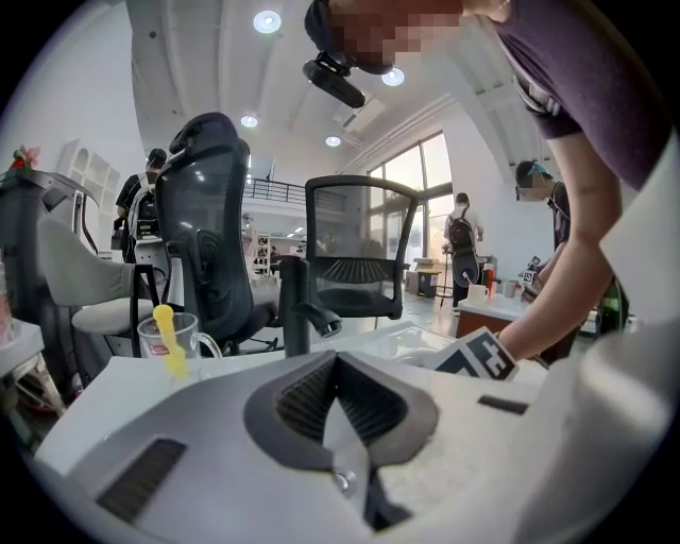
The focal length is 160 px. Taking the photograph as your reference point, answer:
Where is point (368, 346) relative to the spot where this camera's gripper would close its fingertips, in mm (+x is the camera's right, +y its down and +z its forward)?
(51, 96, 198)

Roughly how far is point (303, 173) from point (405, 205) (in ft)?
17.509

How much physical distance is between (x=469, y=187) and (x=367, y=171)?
12.158 ft

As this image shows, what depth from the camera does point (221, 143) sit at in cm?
32.8

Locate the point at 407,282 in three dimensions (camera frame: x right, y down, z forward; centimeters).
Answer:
(159.6, 19.8, 358.1)

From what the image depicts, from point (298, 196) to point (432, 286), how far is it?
15.382ft

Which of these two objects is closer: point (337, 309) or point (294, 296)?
point (294, 296)

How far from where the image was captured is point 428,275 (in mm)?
2942

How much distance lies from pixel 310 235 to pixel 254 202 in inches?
190.39

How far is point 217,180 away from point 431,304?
2.927m

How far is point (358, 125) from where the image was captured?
3672 millimetres

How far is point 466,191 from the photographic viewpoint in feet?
8.476

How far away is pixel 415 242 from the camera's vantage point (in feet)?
13.715

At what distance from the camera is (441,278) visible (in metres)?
3.379

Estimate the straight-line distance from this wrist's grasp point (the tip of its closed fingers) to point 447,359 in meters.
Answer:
0.113

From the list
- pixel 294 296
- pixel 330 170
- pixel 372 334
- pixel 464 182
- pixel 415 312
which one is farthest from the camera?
pixel 330 170

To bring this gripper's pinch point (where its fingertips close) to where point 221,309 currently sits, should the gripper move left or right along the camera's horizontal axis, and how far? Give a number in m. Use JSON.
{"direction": "left", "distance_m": 0.387}

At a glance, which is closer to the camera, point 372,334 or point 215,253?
point 372,334

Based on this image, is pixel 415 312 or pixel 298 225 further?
pixel 298 225

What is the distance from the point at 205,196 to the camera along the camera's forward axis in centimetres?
37.7

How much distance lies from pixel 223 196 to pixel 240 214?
7.3cm

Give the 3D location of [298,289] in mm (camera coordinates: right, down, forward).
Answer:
(-55, 21, 209)

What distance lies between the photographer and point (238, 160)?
35.4cm

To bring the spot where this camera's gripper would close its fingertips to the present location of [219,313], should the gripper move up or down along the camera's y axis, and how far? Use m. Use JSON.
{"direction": "down", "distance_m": 0.075}

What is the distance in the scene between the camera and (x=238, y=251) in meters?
0.450

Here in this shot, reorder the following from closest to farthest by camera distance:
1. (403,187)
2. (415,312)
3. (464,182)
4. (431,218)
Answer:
(403,187), (415,312), (464,182), (431,218)

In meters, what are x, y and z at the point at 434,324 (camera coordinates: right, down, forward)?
(1.063, 0.573, 1.606)
